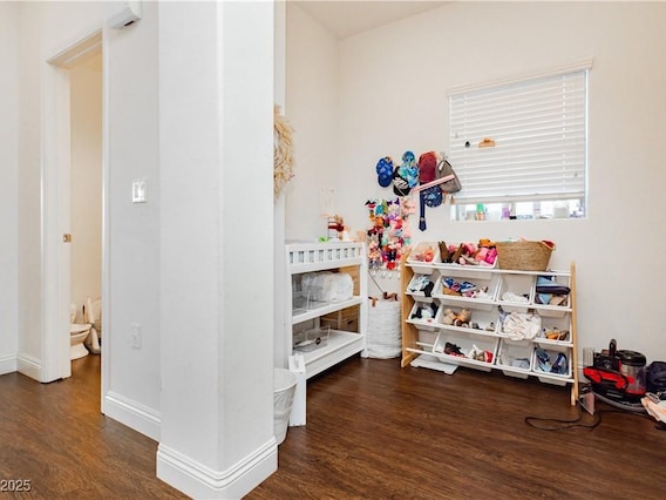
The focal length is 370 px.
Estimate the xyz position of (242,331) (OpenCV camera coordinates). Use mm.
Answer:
(-347, 312, 1431)

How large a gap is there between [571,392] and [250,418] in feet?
6.75

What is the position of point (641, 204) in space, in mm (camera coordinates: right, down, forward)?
(1999, -292, 2363)

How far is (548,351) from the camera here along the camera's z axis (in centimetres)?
261

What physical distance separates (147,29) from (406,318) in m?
2.44

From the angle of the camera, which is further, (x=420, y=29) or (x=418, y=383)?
(x=420, y=29)

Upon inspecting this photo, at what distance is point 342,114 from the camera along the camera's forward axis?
3.61 meters

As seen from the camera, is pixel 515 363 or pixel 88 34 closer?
pixel 88 34

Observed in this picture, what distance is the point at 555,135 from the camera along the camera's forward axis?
266cm

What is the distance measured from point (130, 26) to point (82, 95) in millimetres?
2045

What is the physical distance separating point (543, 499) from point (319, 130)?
2995 millimetres

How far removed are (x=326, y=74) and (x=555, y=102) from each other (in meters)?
1.95

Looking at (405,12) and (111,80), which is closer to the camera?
(111,80)

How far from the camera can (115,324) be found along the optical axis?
2.03m

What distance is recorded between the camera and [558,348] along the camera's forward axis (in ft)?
8.35

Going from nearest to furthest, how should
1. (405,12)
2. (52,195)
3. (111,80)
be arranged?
1. (111,80)
2. (52,195)
3. (405,12)

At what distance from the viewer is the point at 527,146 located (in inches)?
109

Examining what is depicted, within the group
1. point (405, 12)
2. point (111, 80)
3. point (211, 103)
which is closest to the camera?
point (211, 103)

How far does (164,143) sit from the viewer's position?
1.51 metres

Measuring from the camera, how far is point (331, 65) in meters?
3.54

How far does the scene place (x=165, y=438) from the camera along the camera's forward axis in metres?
1.54

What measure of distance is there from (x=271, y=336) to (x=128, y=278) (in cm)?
90

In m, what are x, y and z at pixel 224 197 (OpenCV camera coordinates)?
(-0.39, -0.19, 1.34)
